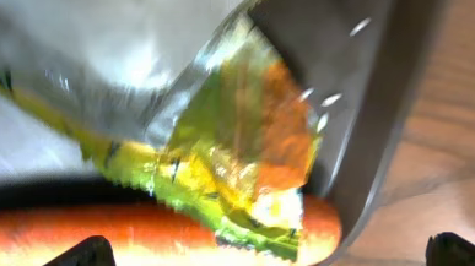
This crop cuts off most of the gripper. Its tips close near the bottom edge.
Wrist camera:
Question: fingertips to the orange carrot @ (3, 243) under 5 centimeters? (yes/no)
Answer: No.

